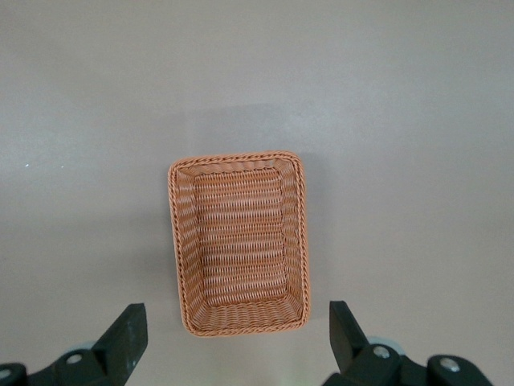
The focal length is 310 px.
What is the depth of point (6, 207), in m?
0.611
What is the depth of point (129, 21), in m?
0.577
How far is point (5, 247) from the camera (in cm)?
61.9
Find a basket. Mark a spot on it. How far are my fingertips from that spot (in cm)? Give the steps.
Where the fingertips would meet: at (238, 307), depth ≈ 16.4 cm
Basket: at (238, 204), depth ≈ 61.4 cm
Forward = object depth - fingertip depth = 61.4 - 16.4 = 45.0 cm
Right of the fingertips ≈ -3.0 cm
Down from the fingertips ≈ -3.9 cm
Distance = sqrt(forward^2 + right^2 + down^2) = sqrt(45.0^2 + (-3.0)^2 + (-3.9)^2) = 45.3 cm
